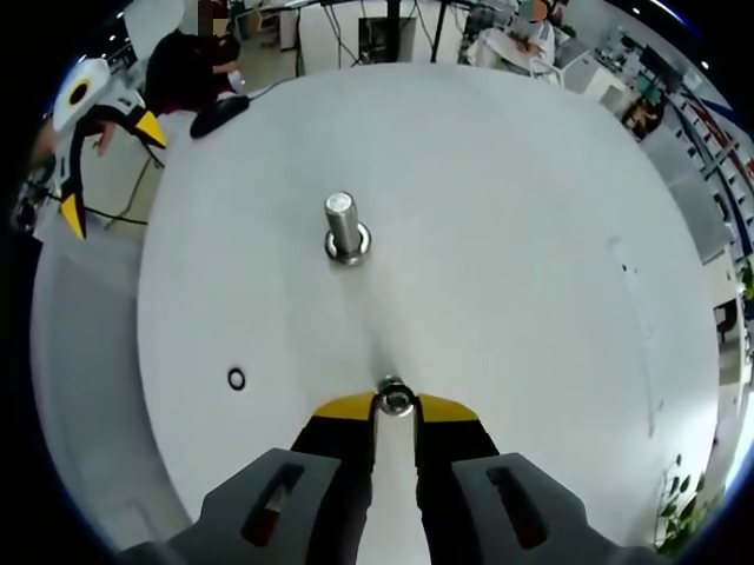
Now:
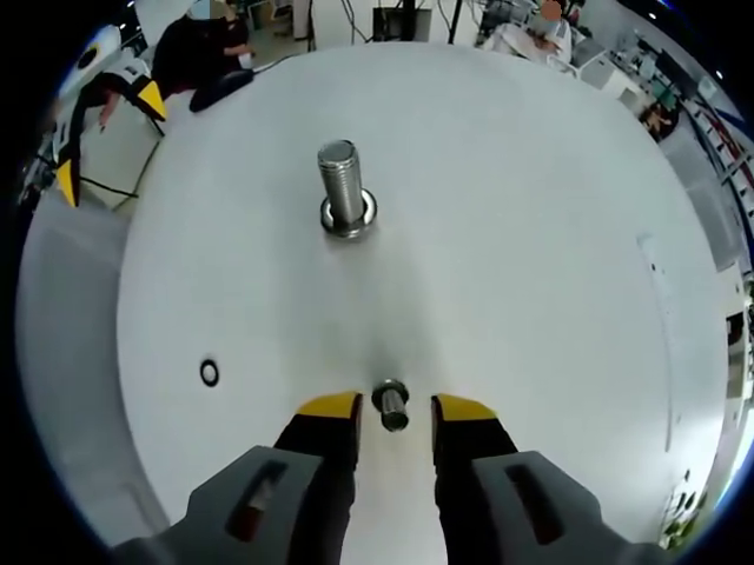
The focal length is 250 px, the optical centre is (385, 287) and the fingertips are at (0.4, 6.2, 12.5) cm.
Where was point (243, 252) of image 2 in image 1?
[257, 275]
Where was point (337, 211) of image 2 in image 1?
[339, 243]
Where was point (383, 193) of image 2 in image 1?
[375, 214]
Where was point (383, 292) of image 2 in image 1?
[380, 308]
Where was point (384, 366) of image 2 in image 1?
[386, 371]
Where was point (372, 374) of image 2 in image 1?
[377, 378]
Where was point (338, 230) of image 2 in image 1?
[340, 257]
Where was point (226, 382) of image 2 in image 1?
[253, 386]
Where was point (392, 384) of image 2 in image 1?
[398, 386]
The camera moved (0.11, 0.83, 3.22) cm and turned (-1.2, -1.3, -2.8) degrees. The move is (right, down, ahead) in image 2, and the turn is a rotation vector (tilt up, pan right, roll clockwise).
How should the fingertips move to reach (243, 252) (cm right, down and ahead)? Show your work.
In image 1: (257, 275)
Lens distortion: too large to triangulate
Estimated depth ≈ 16.0 cm
Right of the camera ≈ -10.3 cm
Down from the camera ≈ -2.6 cm
From the fingertips = (right, down, depth) - fingertips = (-10.3, -2.6, 16.0) - (0.4, 6.2, 12.5) = (-10.7, -8.8, 3.5) cm
Between the fingers? no
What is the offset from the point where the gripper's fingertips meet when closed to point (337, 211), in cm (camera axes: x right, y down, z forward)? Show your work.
In image 1: (339, 243)
Lens distortion: too large to triangulate
Estimated depth ≈ 13.6 cm
Right of the camera ≈ -2.7 cm
Down from the camera ≈ -4.4 cm
From the fingertips = (right, down, depth) - fingertips = (-2.7, -4.4, 13.6) - (0.4, 6.2, 12.5) = (-3.1, -10.6, 1.1) cm
Between the fingers? no
